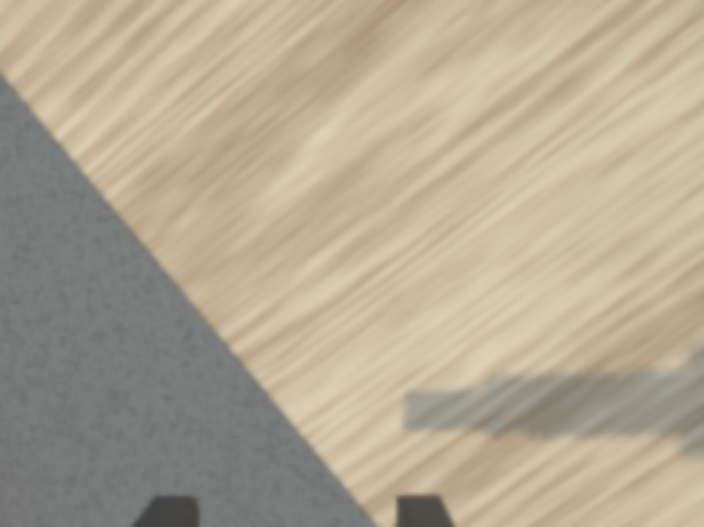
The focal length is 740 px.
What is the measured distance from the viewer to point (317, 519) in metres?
0.241

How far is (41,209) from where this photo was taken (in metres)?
0.252

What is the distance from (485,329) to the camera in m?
0.239

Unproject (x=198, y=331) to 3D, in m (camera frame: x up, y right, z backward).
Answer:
(-0.023, -0.052, -0.246)

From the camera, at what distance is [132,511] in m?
0.246

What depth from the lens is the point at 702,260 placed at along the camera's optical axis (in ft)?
0.769

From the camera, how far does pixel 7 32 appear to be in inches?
10.06

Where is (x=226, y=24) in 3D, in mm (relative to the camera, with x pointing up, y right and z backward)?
(76, -41, -249)

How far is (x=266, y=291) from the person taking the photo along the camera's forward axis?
0.246 meters

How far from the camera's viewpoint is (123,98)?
9.90 inches

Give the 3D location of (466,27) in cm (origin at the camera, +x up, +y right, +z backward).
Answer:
(7.2, 3.5, -24.3)

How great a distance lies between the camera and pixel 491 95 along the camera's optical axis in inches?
9.51
